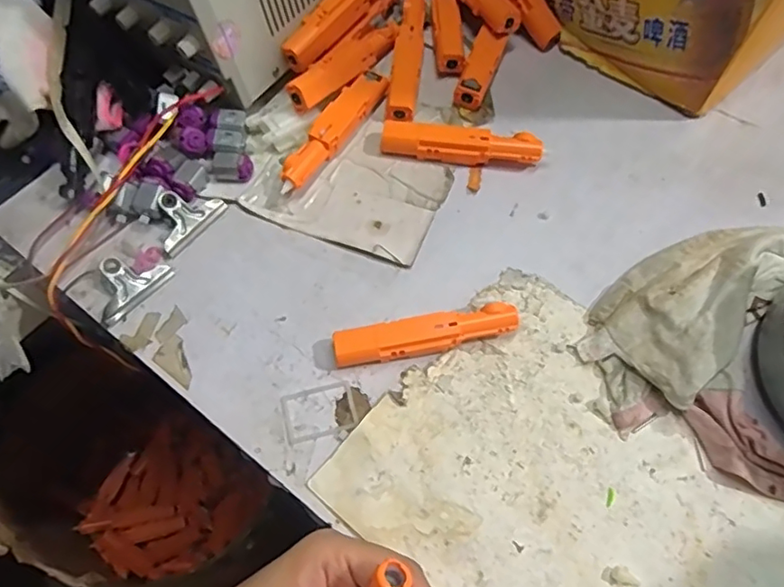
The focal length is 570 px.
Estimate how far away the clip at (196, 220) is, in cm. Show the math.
Endpoints: (157, 206), (227, 206)
Actual size ≈ 5.0 cm
Apparent size = 227 − 157 = 70 px
Distance = focal length × actual size ÷ apparent size = 570 × 5.0 ÷ 70 = 40.7 cm
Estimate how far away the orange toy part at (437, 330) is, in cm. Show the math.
Endpoints: (333, 350), (519, 318)
Actual size ≈ 12.5 cm
Apparent size = √((519 − 333)² + (350 − 318)²) = 189 px
Distance = focal length × actual size ÷ apparent size = 570 × 12.5 ÷ 189 = 37.7 cm
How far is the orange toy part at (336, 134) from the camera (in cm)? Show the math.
Endpoints: (381, 75), (281, 191)
Actual size ≈ 11.7 cm
Apparent size = √((381 − 281)² + (191 − 75)²) = 153 px
Distance = focal length × actual size ÷ apparent size = 570 × 11.7 ÷ 153 = 43.6 cm
